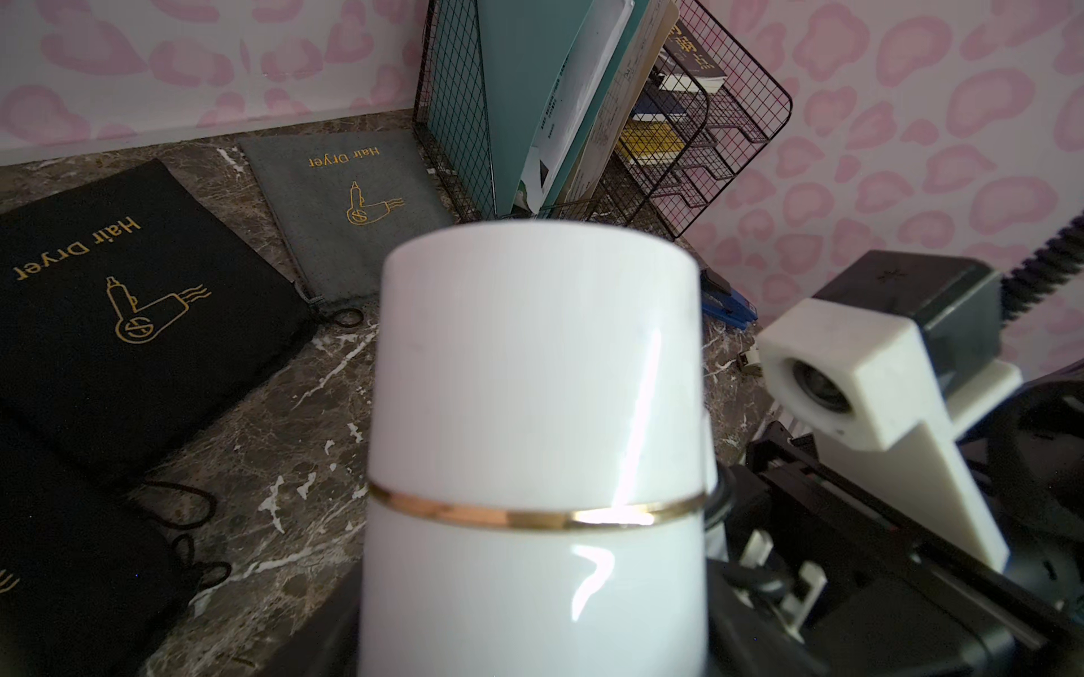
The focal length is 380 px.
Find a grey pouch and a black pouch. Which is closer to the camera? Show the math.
Grey pouch: pixel (346, 188), depth ~ 47.5 cm
Black pouch: pixel (117, 294), depth ~ 33.1 cm
Comparison: 33.1 < 47.5
Closer: black pouch
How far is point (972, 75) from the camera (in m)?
0.493
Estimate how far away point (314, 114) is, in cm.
53.0
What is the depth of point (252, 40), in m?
0.442
